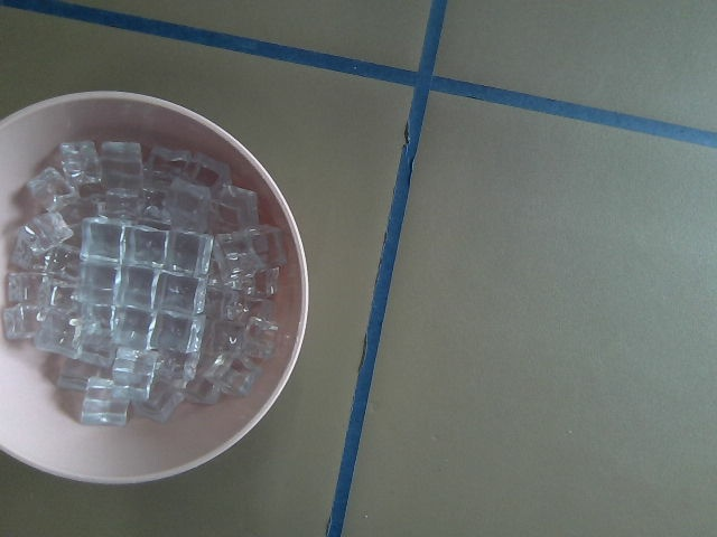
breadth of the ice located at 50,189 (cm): 2.2
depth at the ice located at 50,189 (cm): 30.5
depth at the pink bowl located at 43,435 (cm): 28.6
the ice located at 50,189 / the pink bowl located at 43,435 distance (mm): 141
